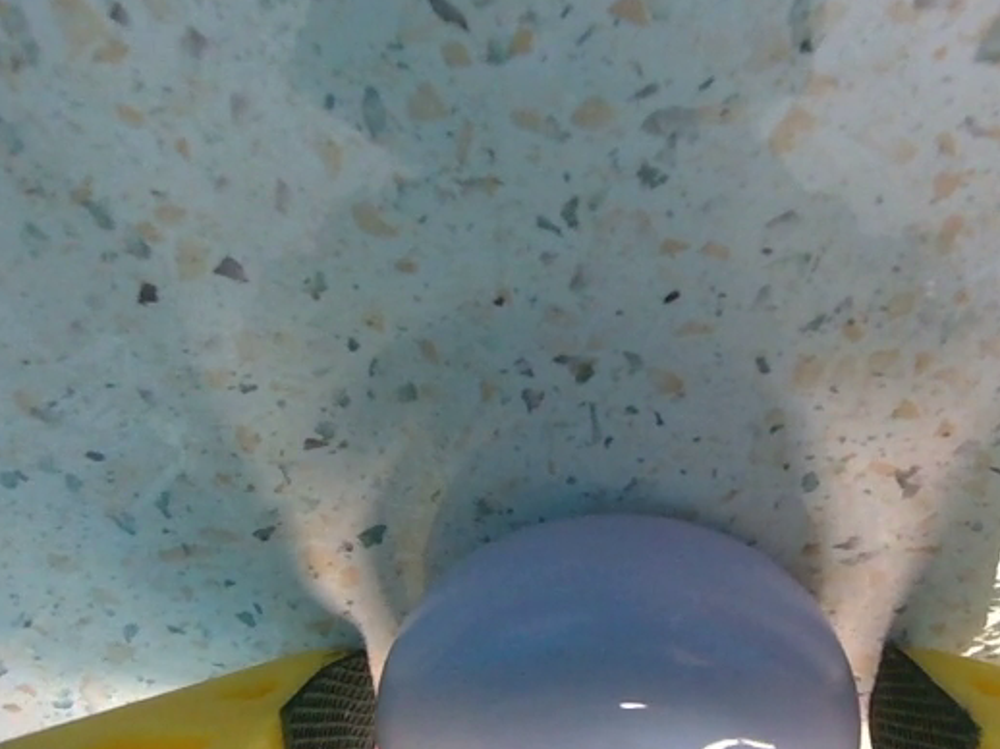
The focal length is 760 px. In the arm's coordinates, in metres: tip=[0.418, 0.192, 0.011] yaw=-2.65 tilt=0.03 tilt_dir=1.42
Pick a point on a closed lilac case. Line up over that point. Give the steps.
Closed lilac case: at (616, 661)
Going straight down, the gripper lands at: (620, 688)
Offset right in the picture ~ 0.001 m
Offset up in the picture ~ 0.020 m
Picture right, in the arm's axes = (cos(yaw), sin(yaw)) = (cos(-2.65), sin(-2.65)) = (-0.882, -0.472)
Picture up, in the arm's axes = (-sin(yaw), cos(yaw)) = (0.472, -0.882)
Move = offset right * picture right + offset up * picture up = 0.001 * (-0.882, -0.472) + 0.020 * (0.472, -0.882) = (0.009, -0.018) m
Goal = tip + move = (0.418, 0.192) + (0.009, -0.018) = (0.427, 0.174) m
Distance to move = sqrt(0.009**2 + (-0.018)**2) = 0.02012 m
Lined up before the move (within 0.02 m)? 0.02012 >= 0.02, so no
